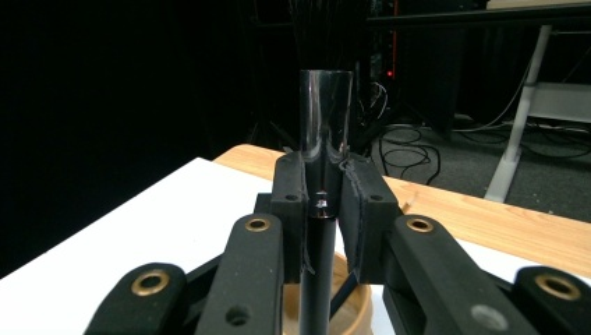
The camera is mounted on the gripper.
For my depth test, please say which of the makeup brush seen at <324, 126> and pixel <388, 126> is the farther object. pixel <388, 126>
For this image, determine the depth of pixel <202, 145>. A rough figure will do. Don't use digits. one hundred twenty-two centimetres
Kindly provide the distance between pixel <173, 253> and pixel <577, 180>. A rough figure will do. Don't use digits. one hundred sixty-four centimetres
